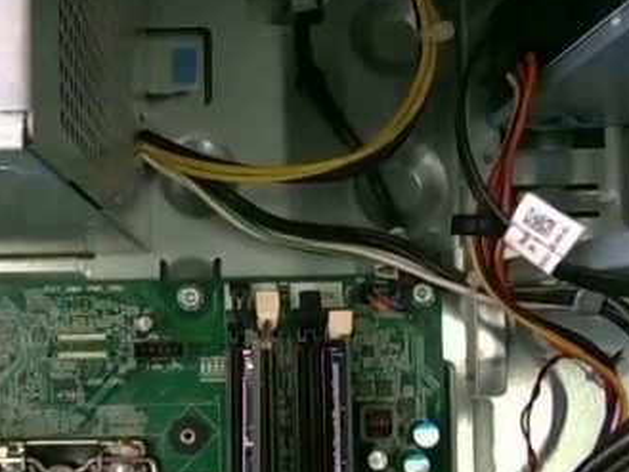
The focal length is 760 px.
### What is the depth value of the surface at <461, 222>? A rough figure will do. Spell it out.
twenty-two centimetres

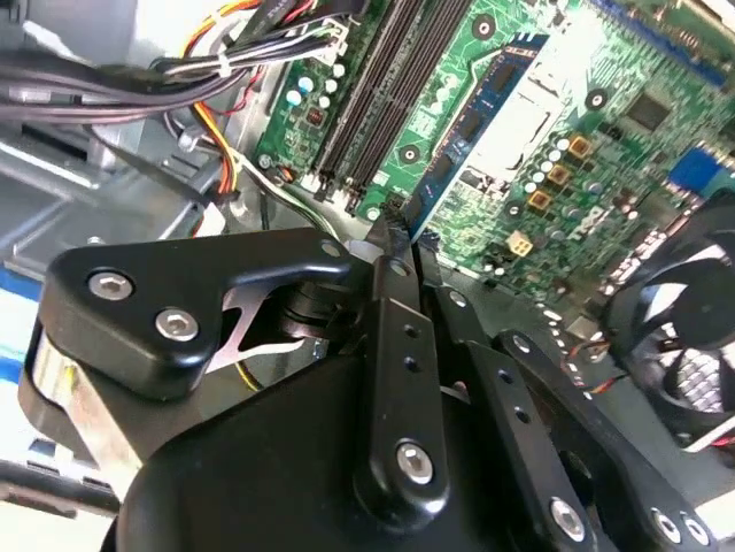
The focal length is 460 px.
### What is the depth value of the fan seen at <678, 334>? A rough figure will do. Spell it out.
twenty-one centimetres

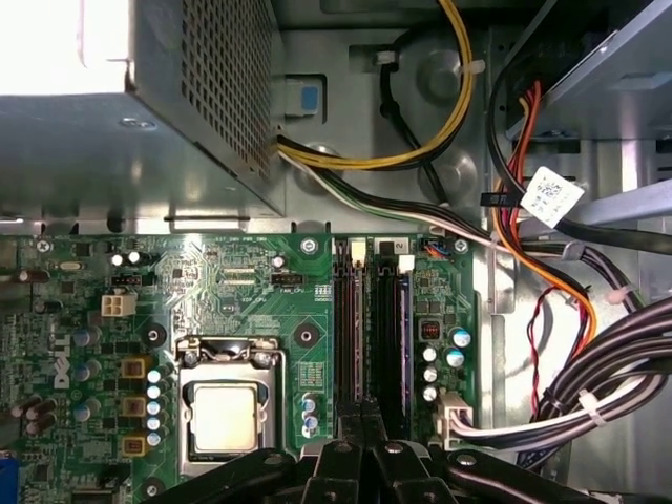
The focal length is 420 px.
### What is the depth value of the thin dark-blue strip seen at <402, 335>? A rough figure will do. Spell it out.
nineteen centimetres

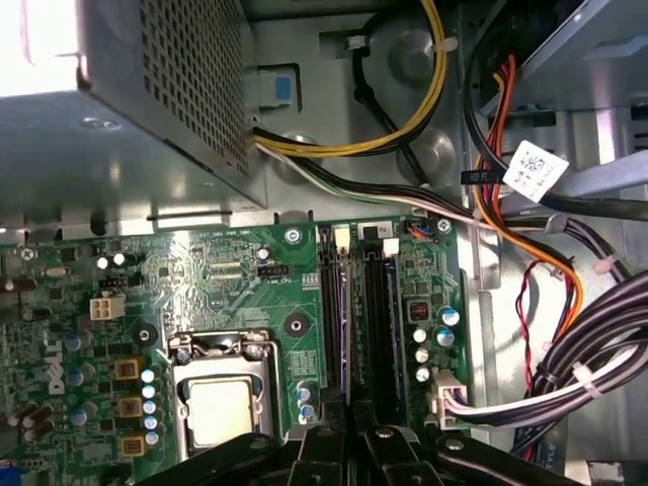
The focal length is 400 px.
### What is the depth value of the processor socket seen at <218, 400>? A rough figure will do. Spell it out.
nineteen centimetres

